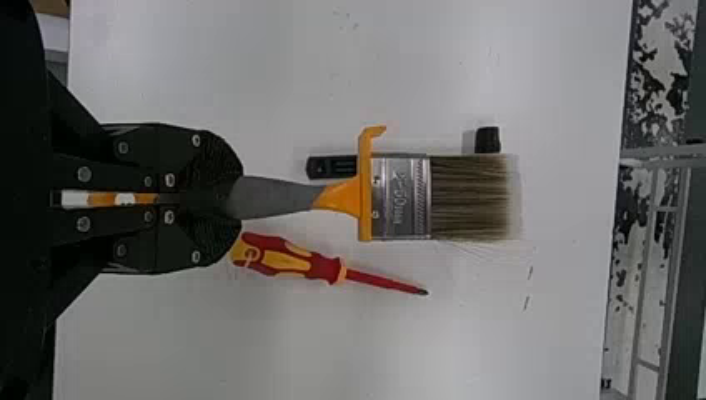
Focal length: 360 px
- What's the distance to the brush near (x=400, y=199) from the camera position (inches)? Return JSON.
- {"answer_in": 7.8}
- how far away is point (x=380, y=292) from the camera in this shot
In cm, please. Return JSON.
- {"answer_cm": 35.8}
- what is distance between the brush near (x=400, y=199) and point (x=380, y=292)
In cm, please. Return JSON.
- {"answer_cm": 18.6}
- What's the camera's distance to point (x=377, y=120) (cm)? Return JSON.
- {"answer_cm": 34.8}
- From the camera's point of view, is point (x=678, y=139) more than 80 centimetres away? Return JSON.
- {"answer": true}
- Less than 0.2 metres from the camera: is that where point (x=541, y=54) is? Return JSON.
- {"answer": false}
